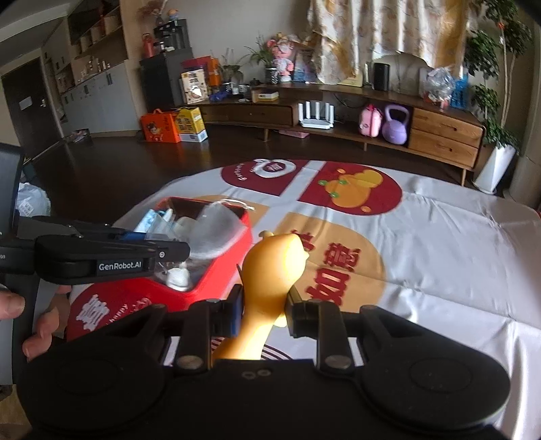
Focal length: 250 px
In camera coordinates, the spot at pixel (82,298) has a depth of 36.6 cm.
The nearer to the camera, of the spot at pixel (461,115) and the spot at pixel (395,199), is the spot at pixel (395,199).
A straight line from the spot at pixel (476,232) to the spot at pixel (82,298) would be 80.1 cm long.
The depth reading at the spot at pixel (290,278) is 13.3 cm.
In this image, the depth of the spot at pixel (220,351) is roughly 11.5 cm.
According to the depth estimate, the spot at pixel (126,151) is 232.5 cm from the camera.
